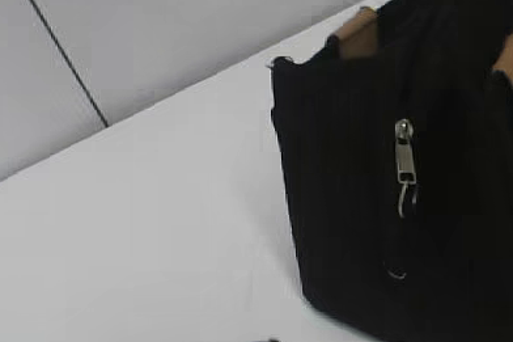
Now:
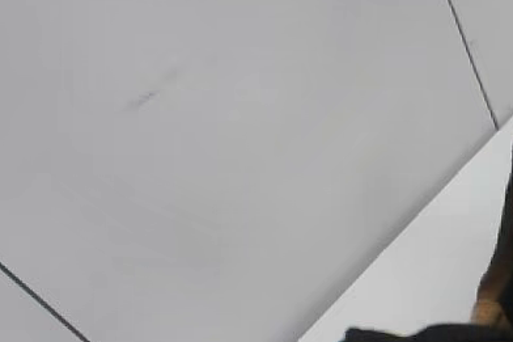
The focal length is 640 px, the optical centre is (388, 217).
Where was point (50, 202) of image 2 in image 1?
out of view
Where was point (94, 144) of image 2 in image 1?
out of view
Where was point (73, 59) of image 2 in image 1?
out of view
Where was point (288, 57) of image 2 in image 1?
out of view
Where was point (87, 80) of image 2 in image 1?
out of view
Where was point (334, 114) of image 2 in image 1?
out of view
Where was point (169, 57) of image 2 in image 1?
out of view
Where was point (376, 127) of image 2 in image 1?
out of view
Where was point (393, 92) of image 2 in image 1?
out of view
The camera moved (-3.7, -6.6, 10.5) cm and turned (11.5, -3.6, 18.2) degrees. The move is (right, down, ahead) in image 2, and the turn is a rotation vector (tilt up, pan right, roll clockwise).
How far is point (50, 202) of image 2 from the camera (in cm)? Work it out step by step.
Match in image 1: out of view, so can't triangulate
Depth by eye ≈ 40.2 cm
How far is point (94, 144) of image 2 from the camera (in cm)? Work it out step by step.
Match in image 1: out of view, so can't triangulate
Depth by eye ≈ 40.8 cm
